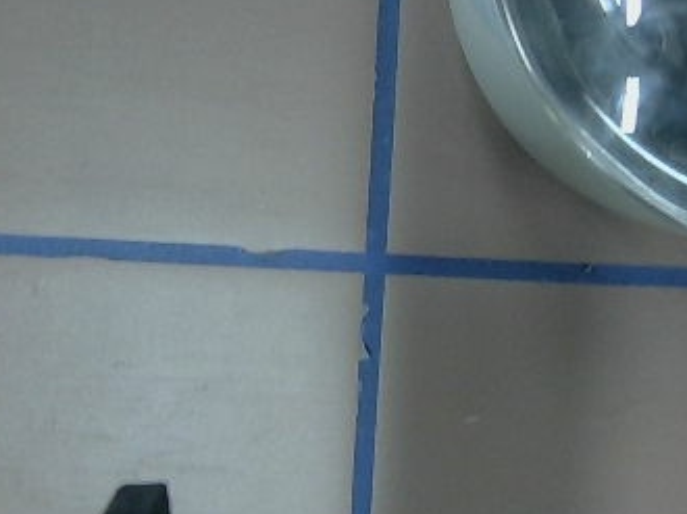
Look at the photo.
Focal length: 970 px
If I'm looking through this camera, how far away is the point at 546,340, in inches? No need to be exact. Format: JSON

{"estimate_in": 18}

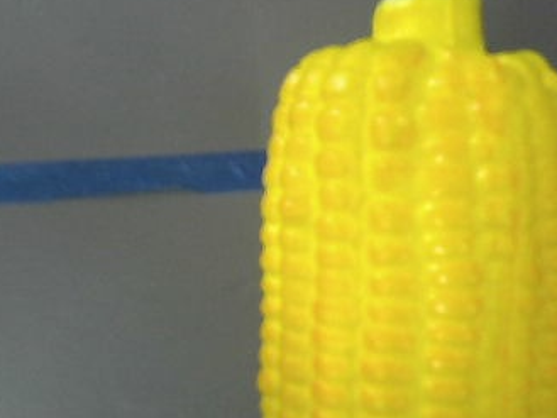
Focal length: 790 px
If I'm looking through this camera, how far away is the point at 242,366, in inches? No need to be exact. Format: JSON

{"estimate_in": 8}

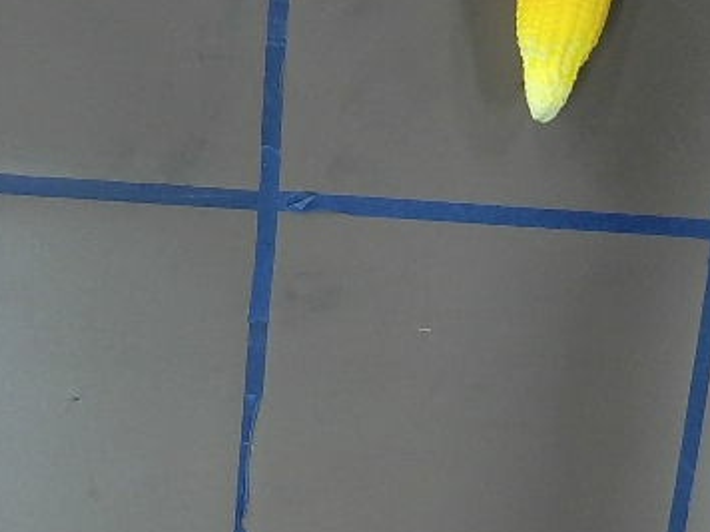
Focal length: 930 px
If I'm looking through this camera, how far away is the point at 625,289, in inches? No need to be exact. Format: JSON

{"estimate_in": 20}

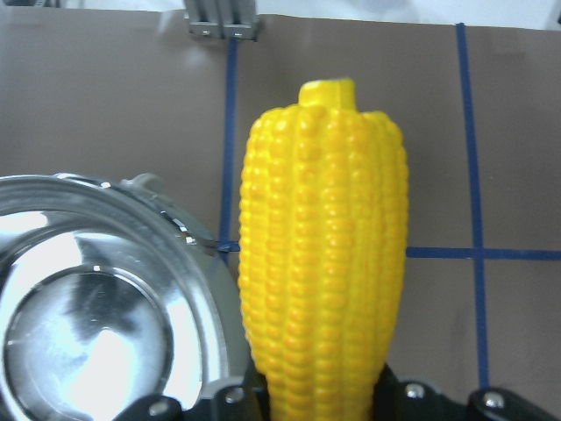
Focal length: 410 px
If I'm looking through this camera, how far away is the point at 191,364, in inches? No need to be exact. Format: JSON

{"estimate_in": 11}

